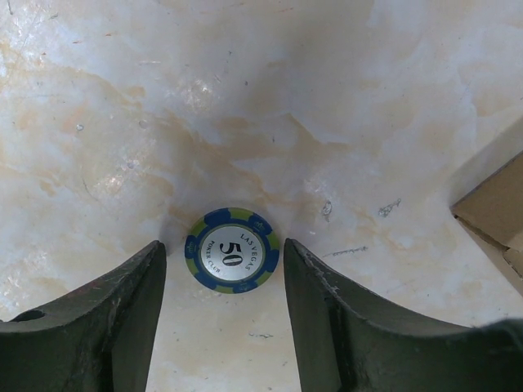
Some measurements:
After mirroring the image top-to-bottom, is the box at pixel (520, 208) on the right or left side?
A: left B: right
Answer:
B
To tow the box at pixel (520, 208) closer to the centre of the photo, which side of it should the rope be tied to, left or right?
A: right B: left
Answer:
B
